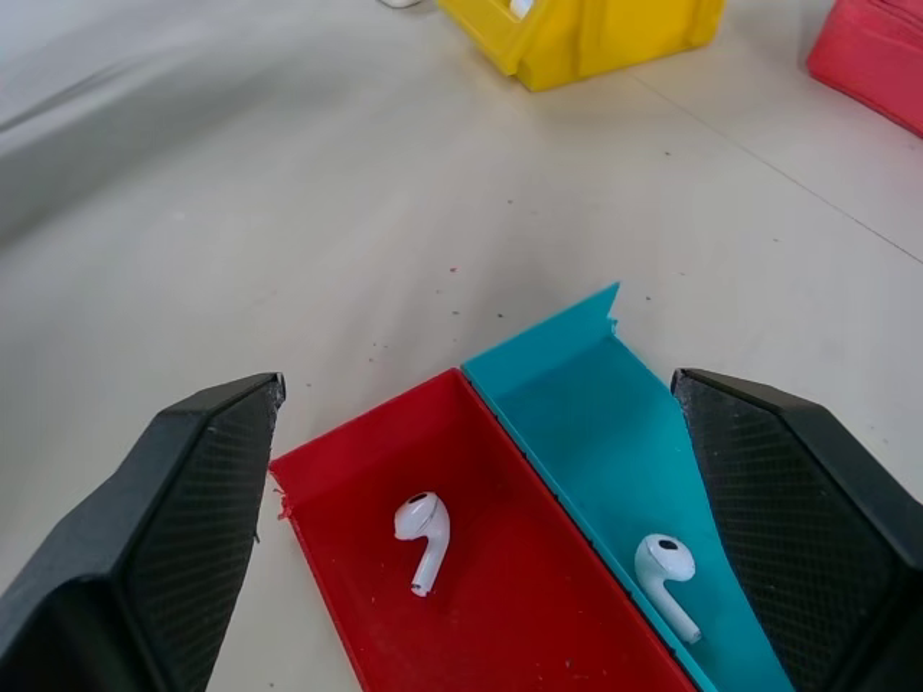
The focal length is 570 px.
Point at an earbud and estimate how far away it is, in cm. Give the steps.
Pixel: (421, 518)
Edge pixels: (422, 493), (422, 596)
Span in the image = 596 - 493 = 103 px
Real span ~ 3.3 cm
Distance = focal length * real span / span in the image = 570 * 3.3 / 103 = 18.3 cm
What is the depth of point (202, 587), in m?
0.069
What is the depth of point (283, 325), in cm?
26.8
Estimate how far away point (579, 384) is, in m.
0.237
